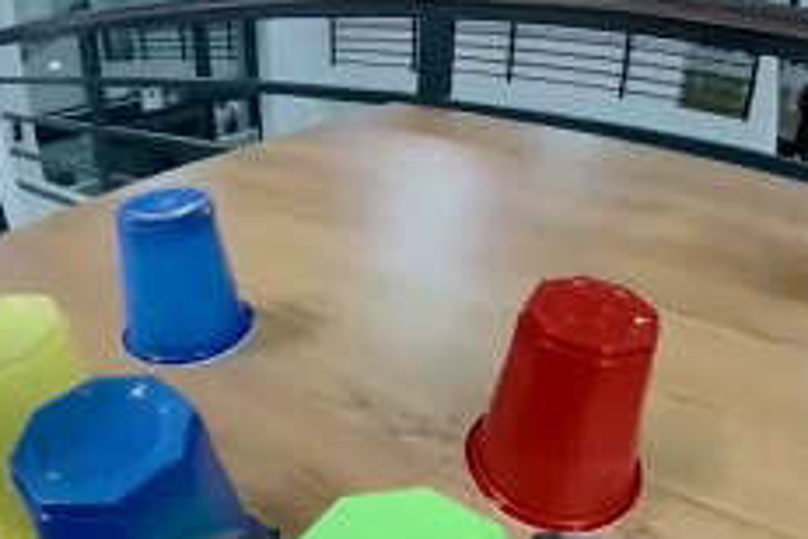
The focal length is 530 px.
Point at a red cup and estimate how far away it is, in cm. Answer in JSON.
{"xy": [557, 442], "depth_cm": 17.3}
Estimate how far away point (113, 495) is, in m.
0.11
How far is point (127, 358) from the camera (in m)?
0.27
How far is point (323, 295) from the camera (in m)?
0.33
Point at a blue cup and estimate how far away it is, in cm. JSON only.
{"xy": [183, 309], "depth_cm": 25.6}
